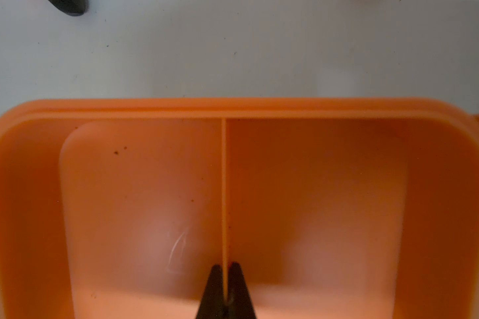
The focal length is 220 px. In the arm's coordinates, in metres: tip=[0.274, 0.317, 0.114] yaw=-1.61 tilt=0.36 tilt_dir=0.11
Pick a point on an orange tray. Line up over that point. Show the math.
Orange tray: at (365, 286)
Where the gripper would land: (223, 278)
Gap right in the image ≈ 0.074 m
Gap up in the image ≈ -0.017 m
Image right, in the arm's axes = (cos(yaw), sin(yaw)) = (cos(-1.61), sin(-1.61)) = (-0.039, -0.999)
Image up, in the arm's axes = (-sin(yaw), cos(yaw)) = (0.999, -0.039)
Move = gap right * image right + gap up * image up = 0.074 * (-0.039, -0.999) + (-0.017) * (0.999, -0.039) = (-0.020, -0.073) m
New position = tip + move = (0.274, 0.317) + (-0.020, -0.073) = (0.254, 0.244) m
Distance to move = sqrt((-0.020)^2 + (-0.073)^2) = 0.076 m
Lined up already (within 0.02 m)? 0.076 >= 0.02, so no
